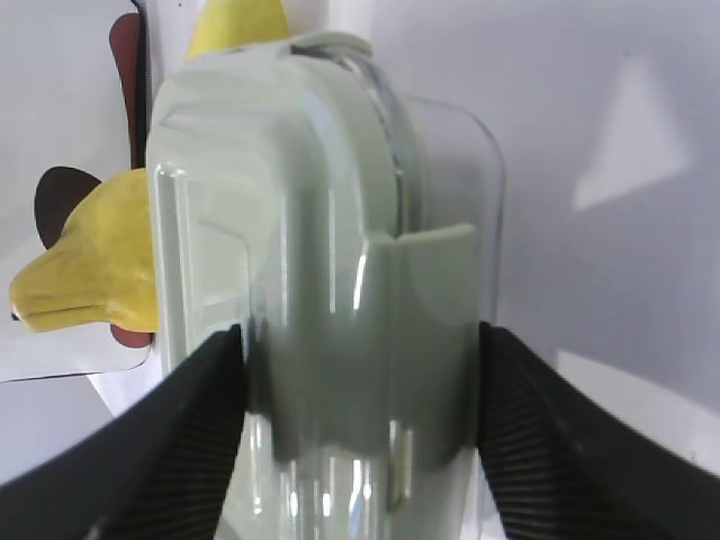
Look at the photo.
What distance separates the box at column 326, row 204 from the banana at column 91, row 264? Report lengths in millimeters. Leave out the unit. 180
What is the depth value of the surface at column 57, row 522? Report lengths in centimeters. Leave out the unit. 5.8
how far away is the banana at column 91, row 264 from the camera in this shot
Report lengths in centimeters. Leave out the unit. 23.8
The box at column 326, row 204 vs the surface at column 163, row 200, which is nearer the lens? box at column 326, row 204
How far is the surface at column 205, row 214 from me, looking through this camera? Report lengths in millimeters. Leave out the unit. 133
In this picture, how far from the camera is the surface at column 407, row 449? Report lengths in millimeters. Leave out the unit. 103
